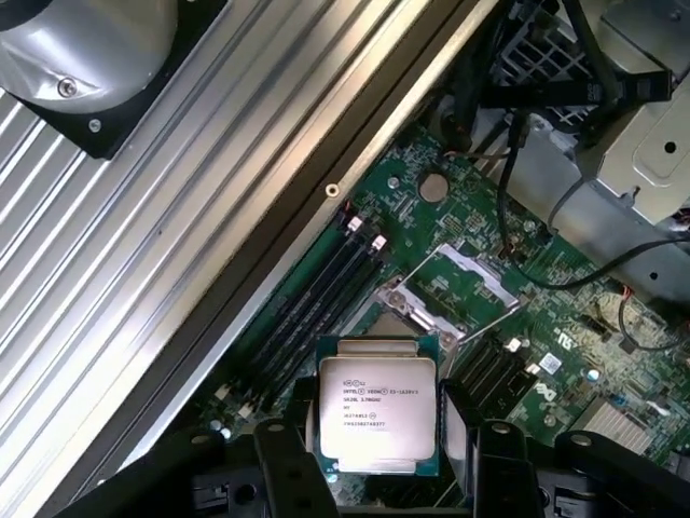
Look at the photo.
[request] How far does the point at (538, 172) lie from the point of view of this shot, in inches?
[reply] 12.2
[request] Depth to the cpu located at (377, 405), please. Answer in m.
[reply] 0.141
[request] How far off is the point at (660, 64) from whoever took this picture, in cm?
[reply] 21.3
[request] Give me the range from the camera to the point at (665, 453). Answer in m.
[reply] 0.304
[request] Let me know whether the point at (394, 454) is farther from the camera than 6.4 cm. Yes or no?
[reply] yes
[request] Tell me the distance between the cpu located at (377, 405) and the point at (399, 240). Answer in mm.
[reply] 174
